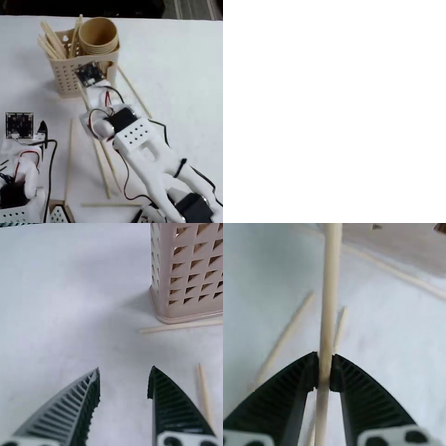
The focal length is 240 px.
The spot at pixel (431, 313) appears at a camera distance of 21.2 centimetres.
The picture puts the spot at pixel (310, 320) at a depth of 22.0 centimetres.
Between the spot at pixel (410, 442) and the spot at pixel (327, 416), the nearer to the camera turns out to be the spot at pixel (410, 442).
